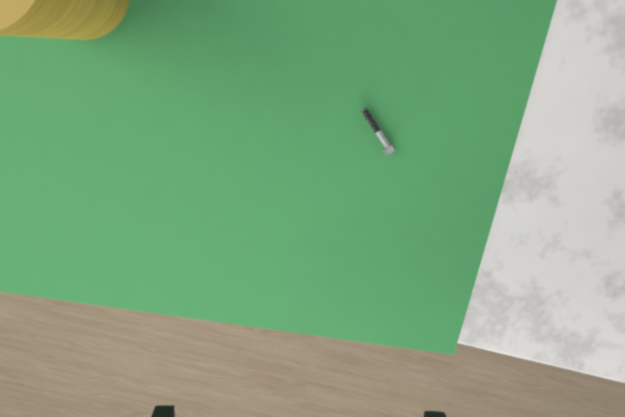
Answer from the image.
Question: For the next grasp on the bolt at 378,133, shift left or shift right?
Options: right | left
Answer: right

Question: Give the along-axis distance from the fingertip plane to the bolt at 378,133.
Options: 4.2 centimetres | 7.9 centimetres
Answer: 7.9 centimetres

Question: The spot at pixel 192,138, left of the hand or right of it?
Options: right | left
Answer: left

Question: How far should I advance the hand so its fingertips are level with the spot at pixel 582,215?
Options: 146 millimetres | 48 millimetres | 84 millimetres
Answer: 84 millimetres

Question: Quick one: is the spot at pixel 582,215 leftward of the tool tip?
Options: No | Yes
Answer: No

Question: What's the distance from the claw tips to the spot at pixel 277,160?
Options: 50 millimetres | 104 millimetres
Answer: 104 millimetres

